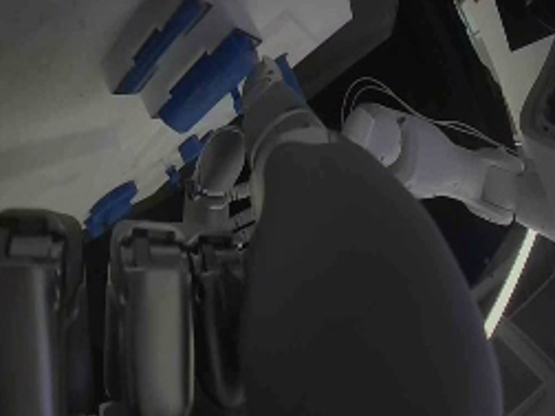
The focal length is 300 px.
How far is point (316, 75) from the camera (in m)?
0.51
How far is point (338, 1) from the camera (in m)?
0.25
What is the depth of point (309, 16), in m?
0.24
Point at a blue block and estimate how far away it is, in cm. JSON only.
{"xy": [219, 73], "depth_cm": 14.7}
